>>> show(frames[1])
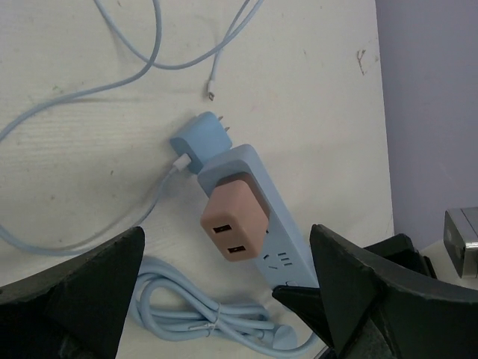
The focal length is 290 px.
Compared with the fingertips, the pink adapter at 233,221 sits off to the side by 0.2 centimeters to the right.
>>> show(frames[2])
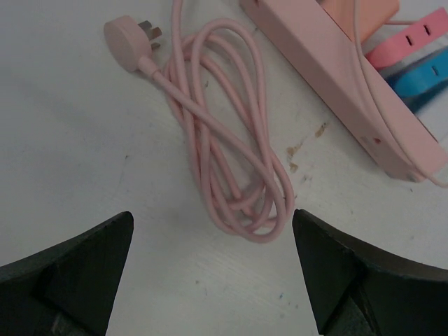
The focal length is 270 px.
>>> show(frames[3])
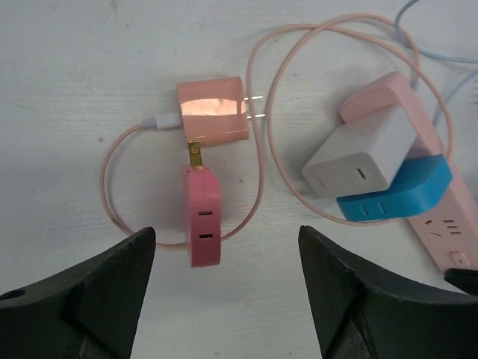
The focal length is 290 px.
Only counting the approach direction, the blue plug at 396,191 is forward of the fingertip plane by 3.0 centimeters.
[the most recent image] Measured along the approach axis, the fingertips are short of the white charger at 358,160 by 4.0 centimeters.
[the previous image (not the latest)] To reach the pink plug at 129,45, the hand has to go left.
